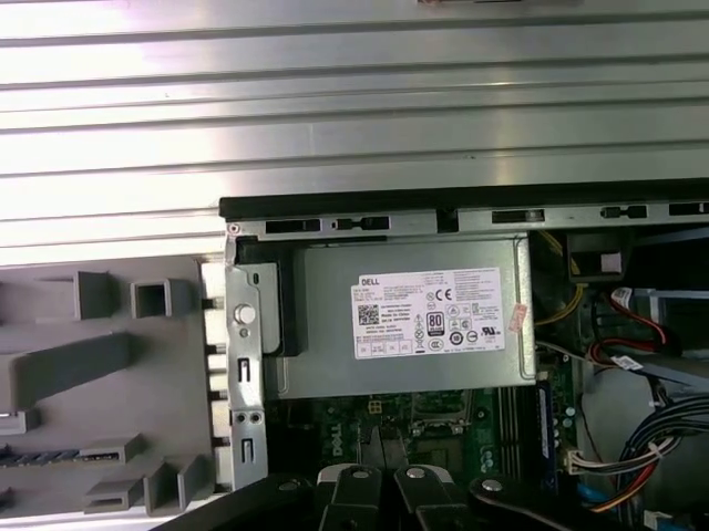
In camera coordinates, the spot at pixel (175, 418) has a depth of thirty-seven centimetres.
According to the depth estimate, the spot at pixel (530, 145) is thirty-nine centimetres from the camera.
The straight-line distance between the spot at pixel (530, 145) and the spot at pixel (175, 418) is thirty-nine centimetres.
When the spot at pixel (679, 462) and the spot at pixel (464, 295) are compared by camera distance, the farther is the spot at pixel (679, 462).
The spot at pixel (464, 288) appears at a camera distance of twenty-three centimetres.
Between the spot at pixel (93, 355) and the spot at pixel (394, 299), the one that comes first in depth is the spot at pixel (394, 299).
